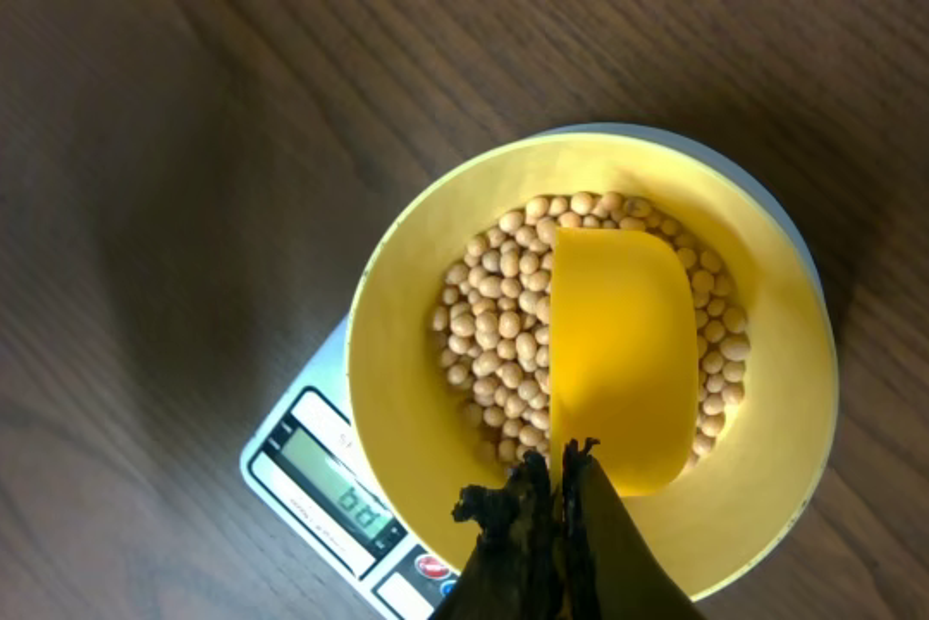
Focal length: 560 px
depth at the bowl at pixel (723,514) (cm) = 14.4
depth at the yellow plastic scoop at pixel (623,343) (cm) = 11.5
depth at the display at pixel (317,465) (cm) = 22.2
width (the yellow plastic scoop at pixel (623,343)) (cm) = 3.1
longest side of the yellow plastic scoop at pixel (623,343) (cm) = 5.8
